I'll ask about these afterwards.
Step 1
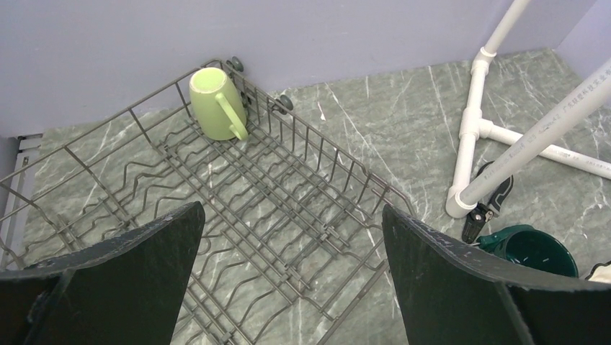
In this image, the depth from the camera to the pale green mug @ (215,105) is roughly 0.48m.
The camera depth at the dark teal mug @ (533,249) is 0.42m.
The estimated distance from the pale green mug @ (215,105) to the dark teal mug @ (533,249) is 0.50m.
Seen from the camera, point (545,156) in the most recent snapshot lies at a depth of 0.56m.
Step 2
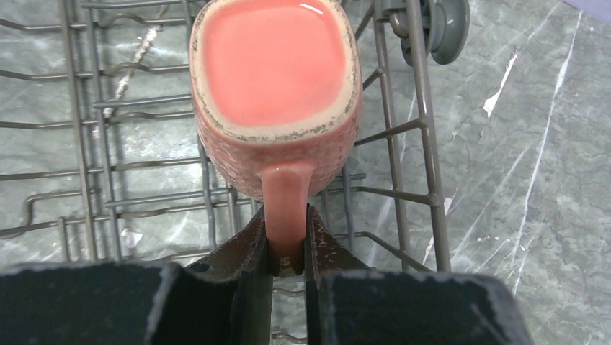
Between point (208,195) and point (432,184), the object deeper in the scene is point (208,195).
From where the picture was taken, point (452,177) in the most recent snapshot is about 0.21m away.
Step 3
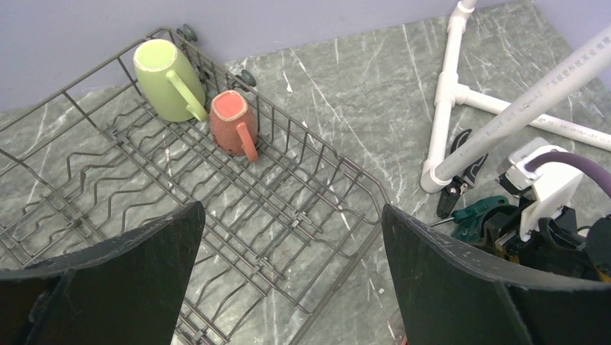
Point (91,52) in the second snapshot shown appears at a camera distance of 0.18m.
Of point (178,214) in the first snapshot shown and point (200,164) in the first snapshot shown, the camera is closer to point (178,214) in the first snapshot shown.
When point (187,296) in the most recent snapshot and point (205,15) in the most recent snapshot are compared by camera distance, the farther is point (205,15) in the most recent snapshot.
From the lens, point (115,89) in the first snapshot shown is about 0.53m away.
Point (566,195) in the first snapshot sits 0.53m from the camera.
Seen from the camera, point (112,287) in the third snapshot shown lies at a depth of 0.08m.
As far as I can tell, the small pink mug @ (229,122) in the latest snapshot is 0.40m from the camera.
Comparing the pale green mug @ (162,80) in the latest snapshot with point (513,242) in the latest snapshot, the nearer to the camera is point (513,242) in the latest snapshot.
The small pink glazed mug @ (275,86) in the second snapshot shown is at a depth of 0.08m.
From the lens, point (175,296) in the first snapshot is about 0.12m away.
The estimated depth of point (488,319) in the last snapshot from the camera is 0.06m.
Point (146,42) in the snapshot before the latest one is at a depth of 0.19m.
